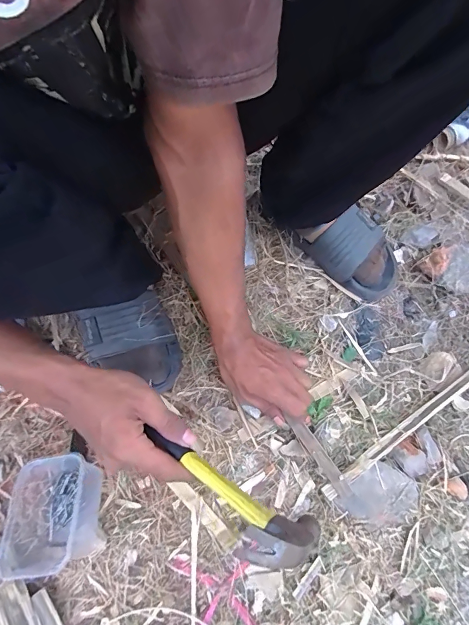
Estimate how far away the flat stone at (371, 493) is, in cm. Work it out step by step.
Edges: (349, 481), (403, 520)
True size ~ 7.8 cm
Apparent size = sqrt((403 - 349)**2 + (520 - 481)**2) = 67 px
Focal length ~ 370 px
Depth = focal length * true size / apparent size = 370 * 7.8 / 67 = 43.1 cm
